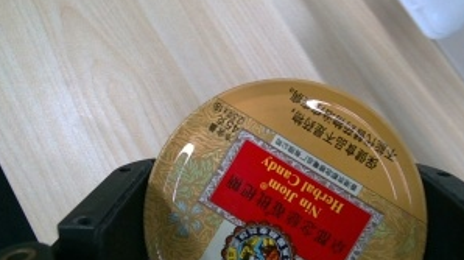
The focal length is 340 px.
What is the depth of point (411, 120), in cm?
17.3
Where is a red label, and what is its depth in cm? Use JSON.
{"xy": [265, 192], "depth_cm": 7.9}
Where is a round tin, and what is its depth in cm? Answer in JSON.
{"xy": [284, 220], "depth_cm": 7.9}
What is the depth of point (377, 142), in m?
0.079
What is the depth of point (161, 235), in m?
0.081
